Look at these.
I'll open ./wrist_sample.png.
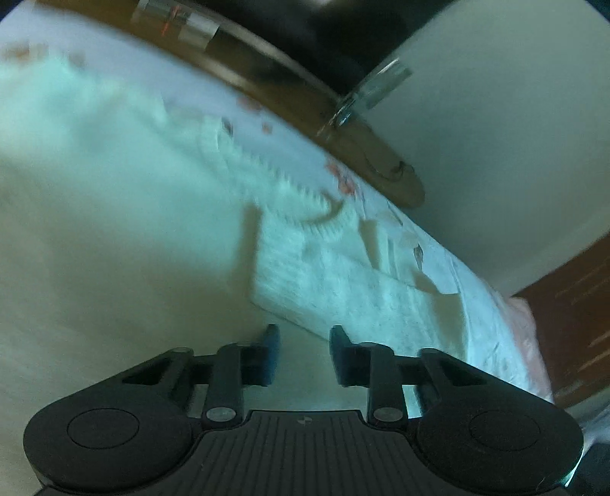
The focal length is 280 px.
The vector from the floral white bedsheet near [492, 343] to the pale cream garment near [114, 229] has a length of 57.9 cm.
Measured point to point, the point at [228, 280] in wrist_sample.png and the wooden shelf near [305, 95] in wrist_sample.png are 71.7 cm apart.
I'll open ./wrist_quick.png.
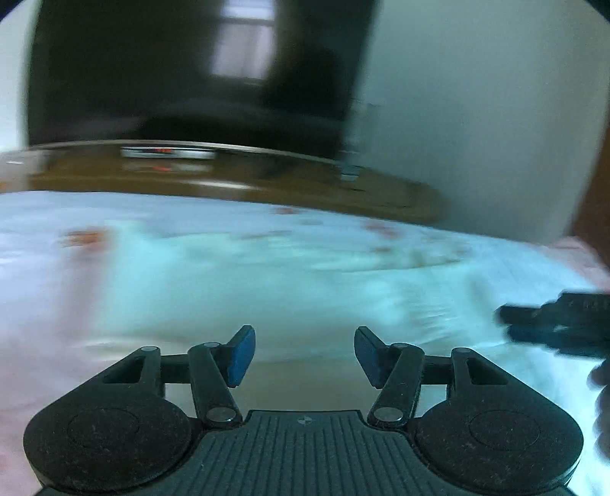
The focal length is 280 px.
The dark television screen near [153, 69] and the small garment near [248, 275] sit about 73.7 cm from each other.
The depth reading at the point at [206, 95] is 65.5 cm.
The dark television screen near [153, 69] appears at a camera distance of 57.0 cm.
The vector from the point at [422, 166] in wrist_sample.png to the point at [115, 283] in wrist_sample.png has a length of 115.4 cm.
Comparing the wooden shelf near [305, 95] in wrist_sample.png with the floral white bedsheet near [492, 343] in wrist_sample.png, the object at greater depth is the wooden shelf.
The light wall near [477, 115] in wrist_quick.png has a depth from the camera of 94.8 cm.
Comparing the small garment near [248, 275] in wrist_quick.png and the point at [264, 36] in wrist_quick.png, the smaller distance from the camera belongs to the small garment near [248, 275] in wrist_quick.png.
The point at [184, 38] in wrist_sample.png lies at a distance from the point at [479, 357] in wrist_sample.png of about 92.0 cm.
